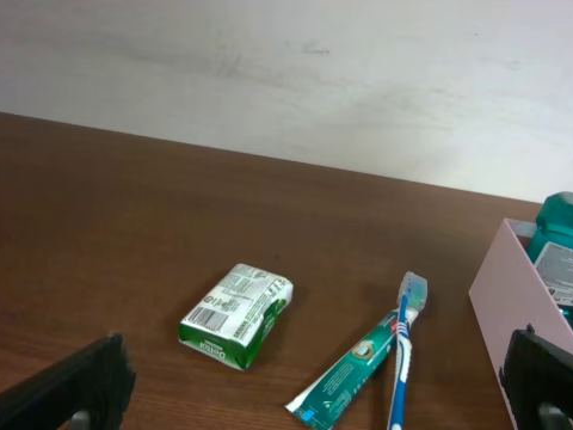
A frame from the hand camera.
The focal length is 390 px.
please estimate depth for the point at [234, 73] Roughly 22.5 in
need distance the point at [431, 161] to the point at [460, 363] Roughly 14.4 in
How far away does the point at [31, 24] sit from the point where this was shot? Roughly 22.7 in
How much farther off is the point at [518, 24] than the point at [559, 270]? Roughly 6.9 in
